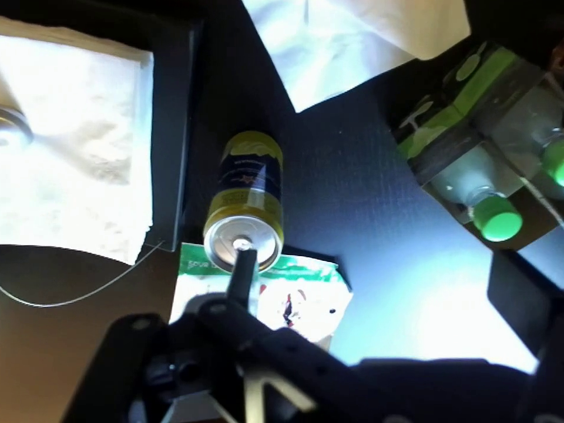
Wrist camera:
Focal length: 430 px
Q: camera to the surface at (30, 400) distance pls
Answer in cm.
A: About 64.9 cm
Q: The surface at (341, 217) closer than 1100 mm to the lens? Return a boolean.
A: True
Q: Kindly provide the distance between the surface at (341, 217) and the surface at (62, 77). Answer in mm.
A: About 289 mm
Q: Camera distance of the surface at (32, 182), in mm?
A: About 335 mm
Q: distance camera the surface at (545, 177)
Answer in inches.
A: About 11.6 in
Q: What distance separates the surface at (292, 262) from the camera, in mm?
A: About 491 mm
